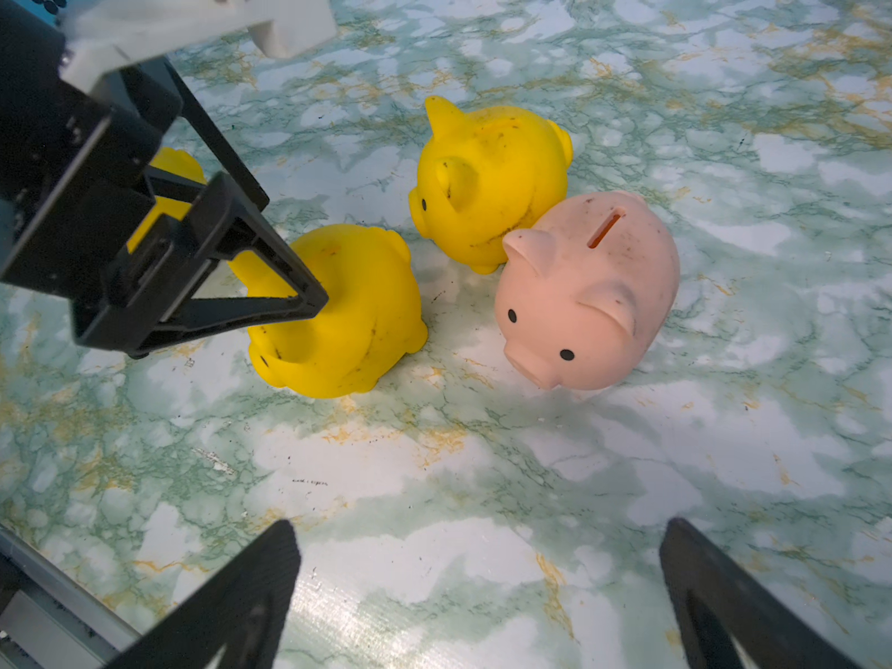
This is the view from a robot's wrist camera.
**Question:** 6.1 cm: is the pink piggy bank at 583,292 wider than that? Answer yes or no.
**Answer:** yes

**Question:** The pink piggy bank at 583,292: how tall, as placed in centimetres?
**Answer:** 10.7

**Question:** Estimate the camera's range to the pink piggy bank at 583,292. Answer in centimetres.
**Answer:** 18.7

